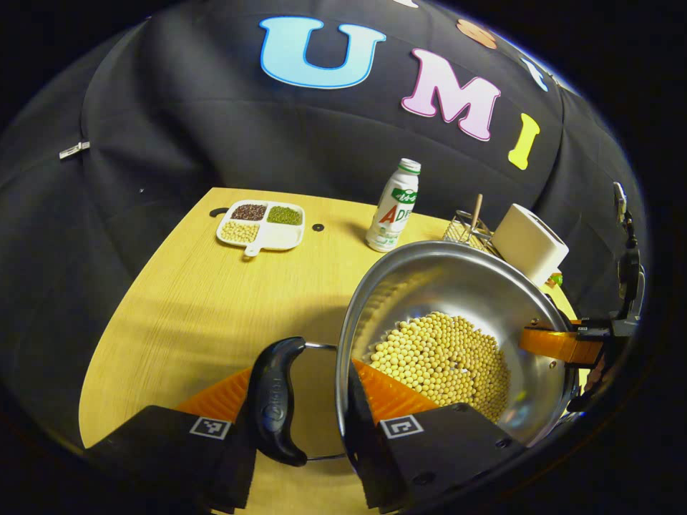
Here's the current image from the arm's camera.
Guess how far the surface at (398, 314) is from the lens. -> Maybe 21.3 centimetres.
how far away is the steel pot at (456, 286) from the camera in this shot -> 23.5 centimetres from the camera.
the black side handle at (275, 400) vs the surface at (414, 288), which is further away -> Looks like the surface at (414, 288).
